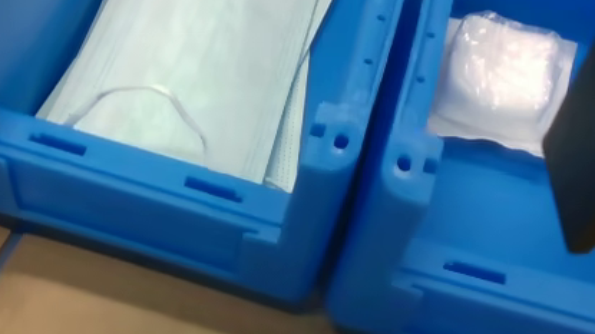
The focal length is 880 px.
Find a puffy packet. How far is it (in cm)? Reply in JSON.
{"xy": [503, 79], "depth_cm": 40.4}
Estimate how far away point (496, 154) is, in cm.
41.4
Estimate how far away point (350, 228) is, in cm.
31.1
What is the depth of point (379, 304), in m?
0.320
